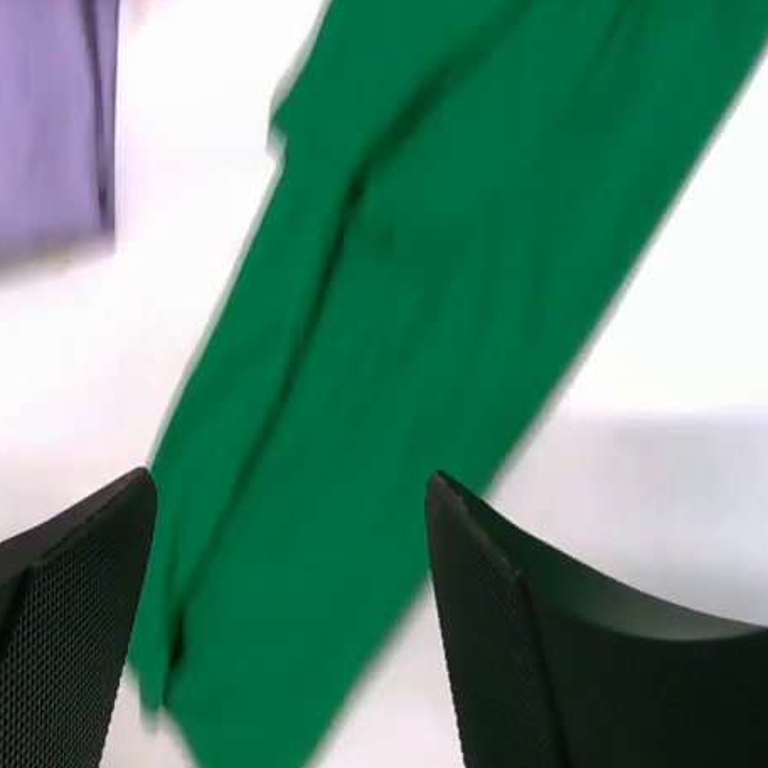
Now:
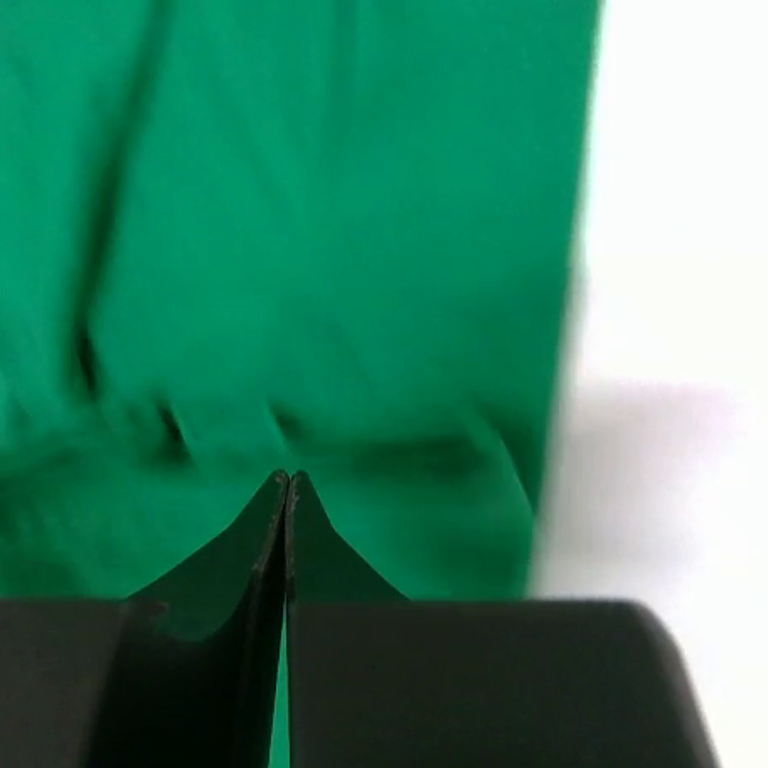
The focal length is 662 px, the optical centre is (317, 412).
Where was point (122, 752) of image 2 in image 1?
on the gripper
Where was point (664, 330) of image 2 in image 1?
[751, 226]
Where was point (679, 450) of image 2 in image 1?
[749, 305]
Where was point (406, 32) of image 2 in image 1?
[629, 47]
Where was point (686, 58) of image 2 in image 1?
out of view
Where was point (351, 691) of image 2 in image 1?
on the gripper
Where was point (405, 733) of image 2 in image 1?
on the gripper
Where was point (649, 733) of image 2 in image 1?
on the gripper
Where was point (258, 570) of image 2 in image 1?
on the gripper
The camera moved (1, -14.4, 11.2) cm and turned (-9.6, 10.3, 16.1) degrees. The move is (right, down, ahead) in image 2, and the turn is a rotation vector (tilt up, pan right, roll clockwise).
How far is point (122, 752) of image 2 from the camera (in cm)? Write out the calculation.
Same point in image 1: it moves with the camera, so can't triangulate
Estimated depth ≈ 3.5 cm
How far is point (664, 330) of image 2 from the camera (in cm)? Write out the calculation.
Same point in image 1: (751, 226)
Lens distortion: small
Corrected for the turn = (751, 226) rotated by (9.6, -10.3, -16.1) degrees = (543, 25)
Shift in y = 25 − 330 = -305 px
Pixels from centre = 25 − 412 = -387 px
Depth = (focal length × move down − pixels from centre × move ahead) / shift = (662 × (-14.4) − (-387) × 11.2) / (-305) = (-9532.8 − (-4334.4)) / (-305) = -5198.4 / (-305) = 17.0 cm
